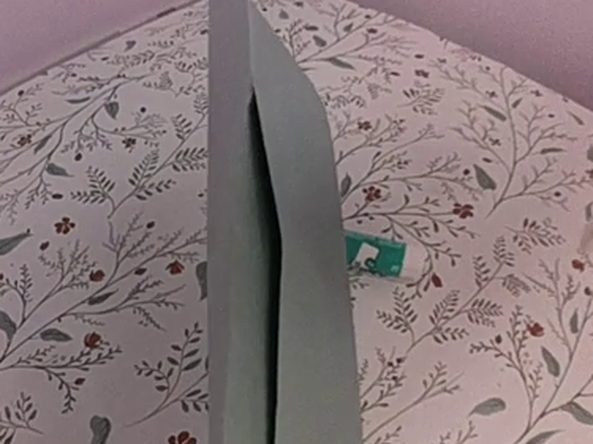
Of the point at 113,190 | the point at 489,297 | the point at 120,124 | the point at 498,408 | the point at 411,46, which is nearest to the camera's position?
the point at 498,408

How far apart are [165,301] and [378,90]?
0.315 m

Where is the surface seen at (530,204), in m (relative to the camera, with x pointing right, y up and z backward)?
(0.201, 0.016, -0.435)

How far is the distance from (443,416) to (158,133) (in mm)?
336

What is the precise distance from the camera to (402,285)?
0.369 metres

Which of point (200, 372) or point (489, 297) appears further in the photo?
point (489, 297)

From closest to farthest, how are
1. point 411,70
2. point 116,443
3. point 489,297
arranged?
point 116,443
point 489,297
point 411,70

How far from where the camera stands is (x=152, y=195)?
0.416 meters

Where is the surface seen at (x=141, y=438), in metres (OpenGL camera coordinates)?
(-0.086, -0.123, -0.280)

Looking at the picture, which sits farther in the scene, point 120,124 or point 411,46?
point 411,46

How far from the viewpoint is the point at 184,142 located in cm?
46.4

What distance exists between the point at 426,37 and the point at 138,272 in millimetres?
466

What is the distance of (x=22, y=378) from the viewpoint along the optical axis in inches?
11.71

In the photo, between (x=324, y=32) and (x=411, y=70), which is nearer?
(x=411, y=70)

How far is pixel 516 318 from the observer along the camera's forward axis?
0.354m

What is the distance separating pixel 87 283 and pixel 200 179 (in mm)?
130

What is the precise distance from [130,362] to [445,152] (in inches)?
12.65

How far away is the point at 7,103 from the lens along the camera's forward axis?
1.656 ft

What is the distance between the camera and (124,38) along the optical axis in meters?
0.598

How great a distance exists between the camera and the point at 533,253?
39.7 centimetres

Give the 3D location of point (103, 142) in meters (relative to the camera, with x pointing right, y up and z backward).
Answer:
(-0.172, 0.073, -0.460)

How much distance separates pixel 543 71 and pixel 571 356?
1.368ft

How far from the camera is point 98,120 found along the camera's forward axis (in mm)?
483
